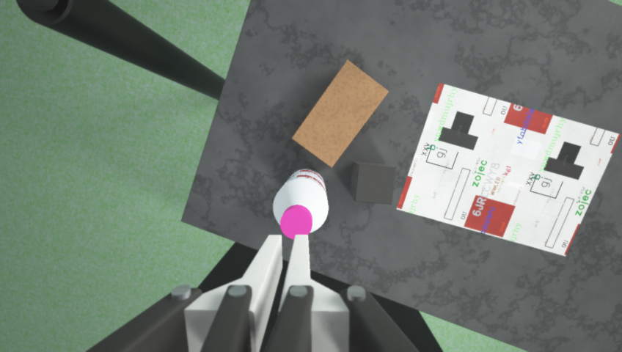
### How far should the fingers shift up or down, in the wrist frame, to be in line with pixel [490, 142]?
Up by 3.8cm.

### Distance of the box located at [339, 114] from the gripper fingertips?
27.9cm.

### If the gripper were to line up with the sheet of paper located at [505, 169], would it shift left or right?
Right.

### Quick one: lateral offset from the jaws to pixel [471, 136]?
Right by 25.7cm.

